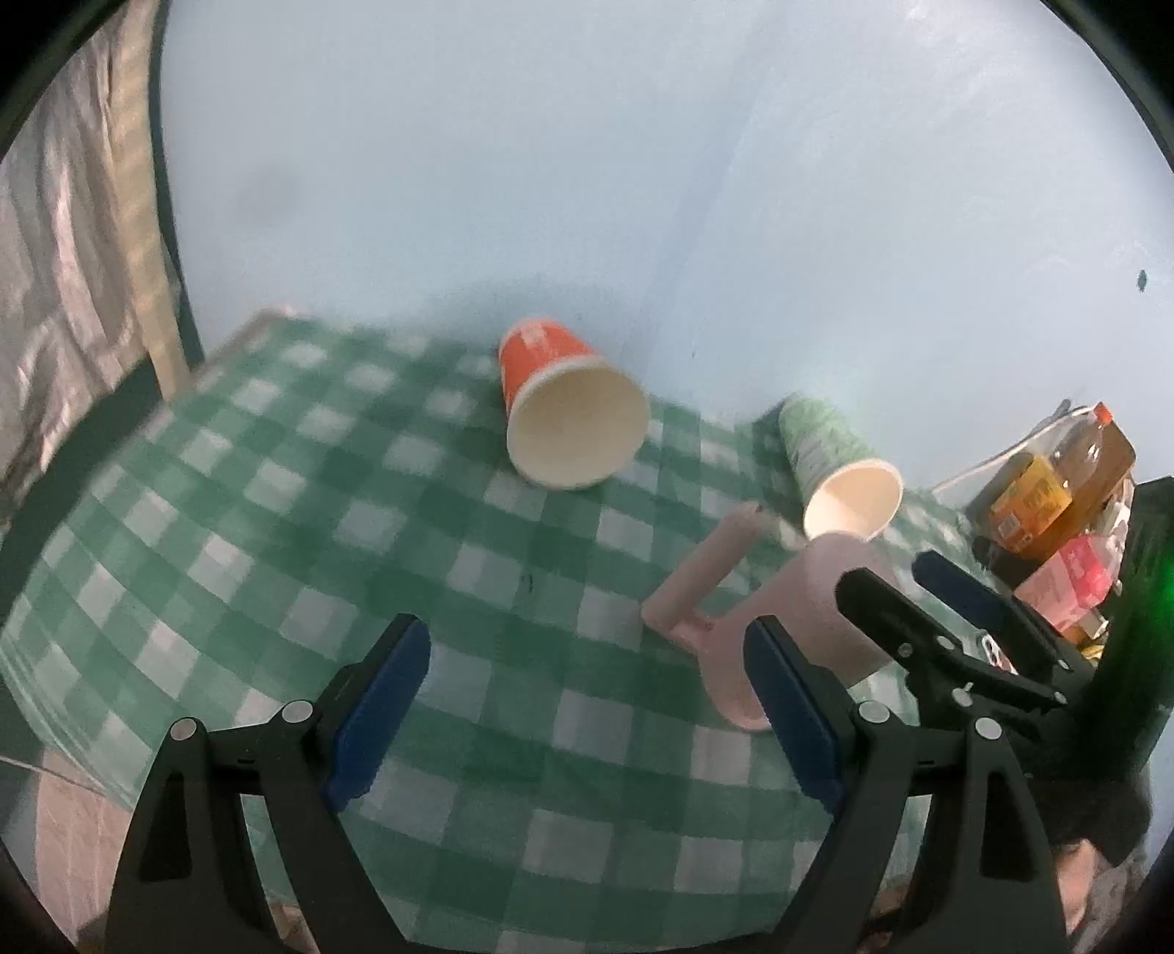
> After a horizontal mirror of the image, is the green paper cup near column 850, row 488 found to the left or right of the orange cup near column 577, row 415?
left
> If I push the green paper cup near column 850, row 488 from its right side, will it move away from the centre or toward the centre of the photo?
toward the centre
